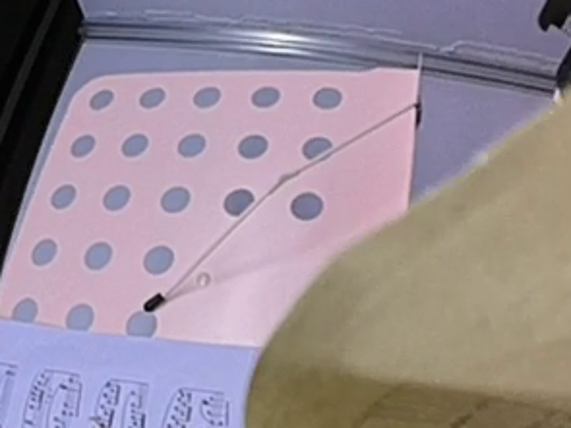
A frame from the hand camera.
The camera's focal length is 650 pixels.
Query: Verify: the spot at (72, 270) has smaller depth from the camera than the spot at (552, 10). (yes/no)
Result: no
Query: Depth of the spot at (72, 150) from the viewer? No need to be exact.
Result: 0.45m
Query: Is the spot at (49, 76) at a shallower depth than the spot at (384, 39)? (yes/no)
Result: no
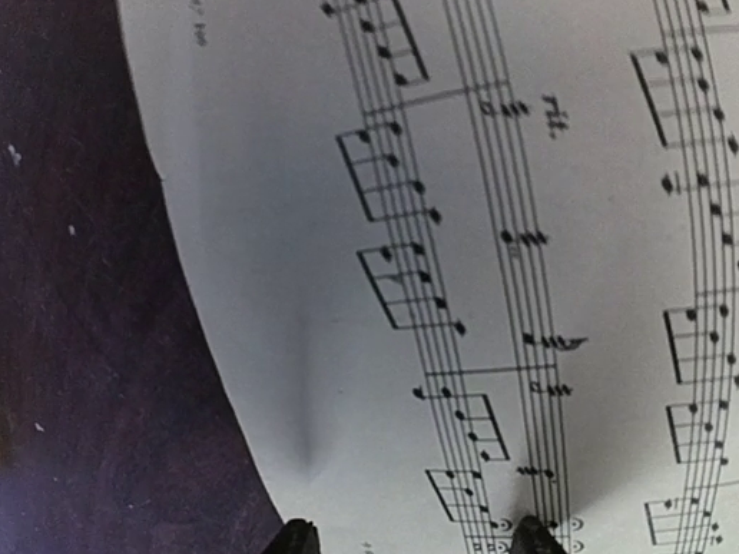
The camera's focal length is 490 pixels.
Query: Verify: the spot at (66, 188) has smaller depth from the camera than the spot at (444, 151). (yes/no)
Result: no
Query: Depth of the spot at (252, 507) from the viewer? No need to be exact.
Result: 0.12m
Query: Is the spot at (722, 226) at a shallower depth than the spot at (121, 468)? (yes/no)
Result: yes
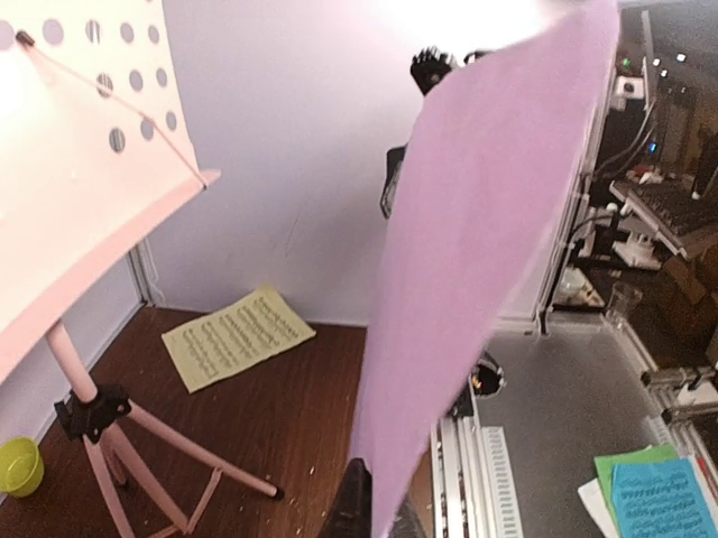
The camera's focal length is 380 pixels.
Query: Verify: the spot at (380, 185) has smaller depth from the camera than the spot at (570, 277). (yes/no)
Result: yes
Query: Depth of the spot at (598, 214) from the viewer? No need to be exact.
Result: 0.69m
Query: Is the spot at (310, 348) at a shallower depth than the spot at (62, 450)? (yes/no)
Result: no
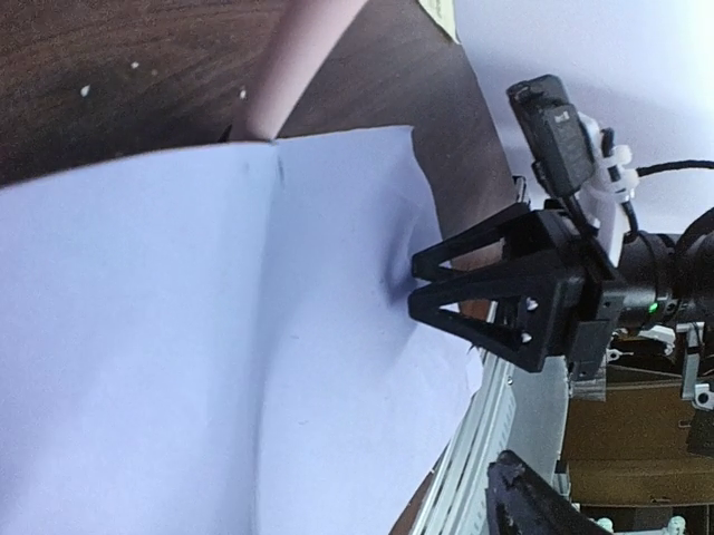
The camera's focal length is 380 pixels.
Query: Verify: the spot at (339, 28) has smaller depth from the camera than the spot at (657, 266). (yes/no)
Result: yes
Query: Depth of the spot at (678, 407) from the viewer? No need to be exact.
Result: 2.09m
Query: Is the spot at (594, 142) at a shallower depth than the spot at (492, 444)? (yes/no)
Result: yes
